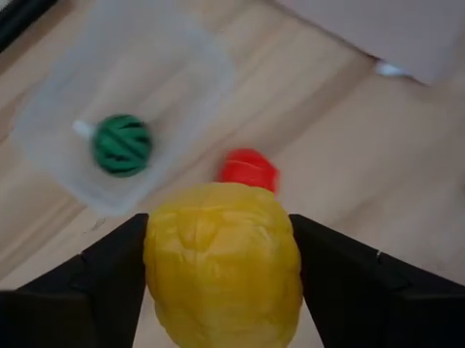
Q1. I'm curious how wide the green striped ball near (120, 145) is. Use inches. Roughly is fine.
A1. Roughly 2in.

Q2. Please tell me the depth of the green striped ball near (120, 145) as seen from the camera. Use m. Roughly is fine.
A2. Roughly 0.29m.

